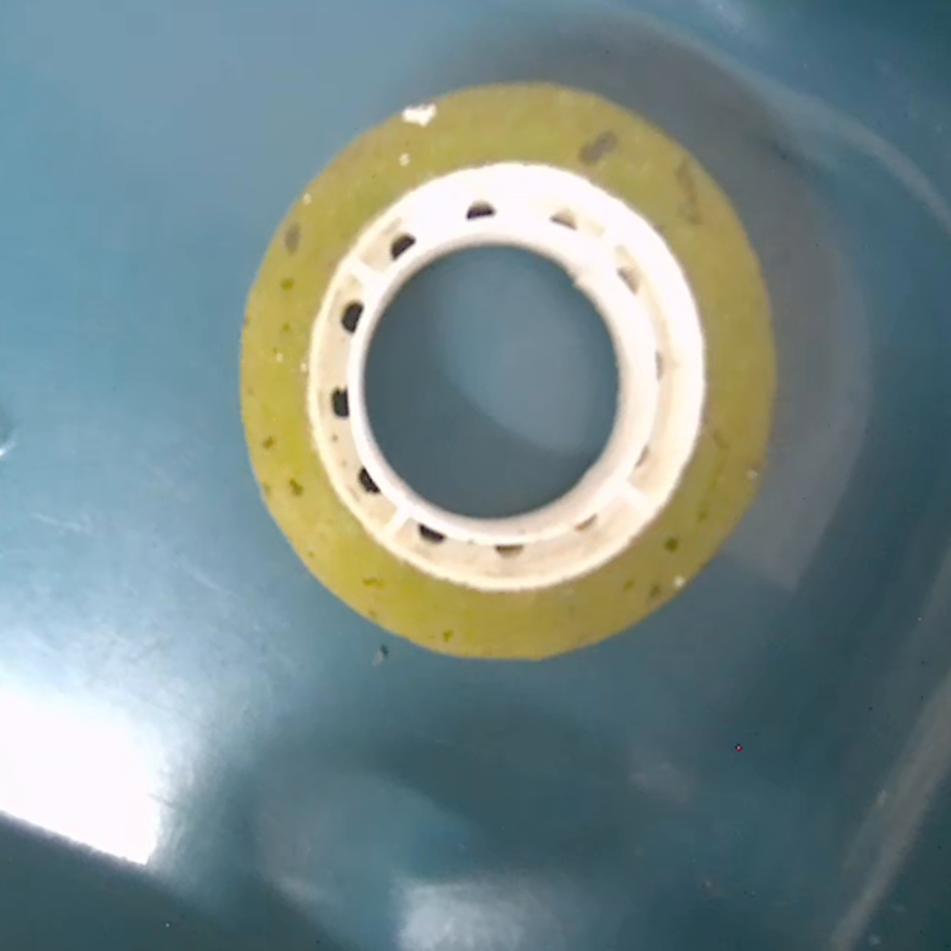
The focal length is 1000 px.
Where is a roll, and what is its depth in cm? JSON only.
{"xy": [534, 168], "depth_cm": 11.0}
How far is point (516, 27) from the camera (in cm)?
10.9
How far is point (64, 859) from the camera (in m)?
0.13
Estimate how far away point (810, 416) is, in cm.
11.6
